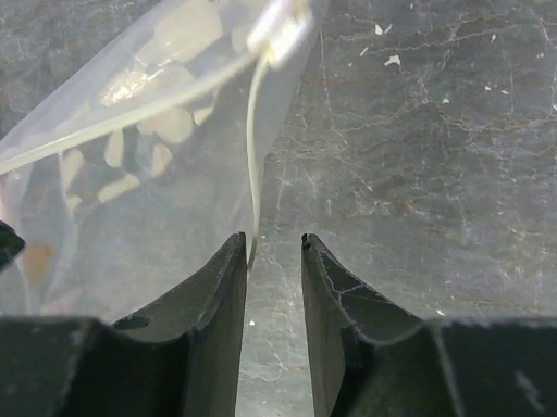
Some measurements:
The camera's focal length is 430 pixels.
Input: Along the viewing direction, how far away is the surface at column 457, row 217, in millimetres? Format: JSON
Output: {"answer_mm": 285}
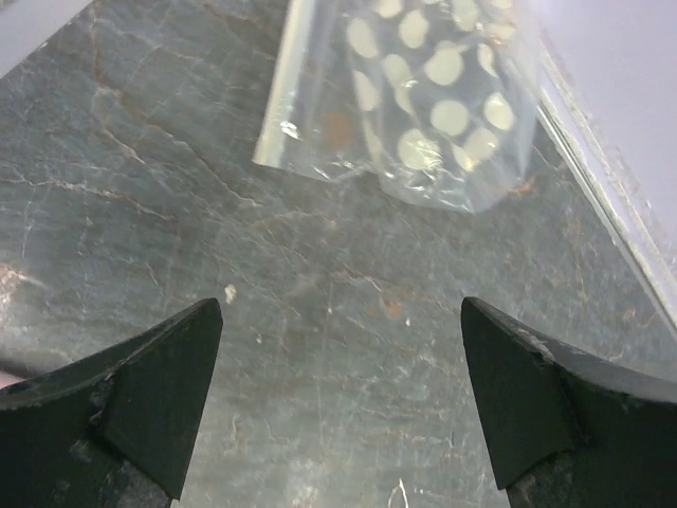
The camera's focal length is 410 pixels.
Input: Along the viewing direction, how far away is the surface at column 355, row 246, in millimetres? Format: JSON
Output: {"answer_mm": 297}
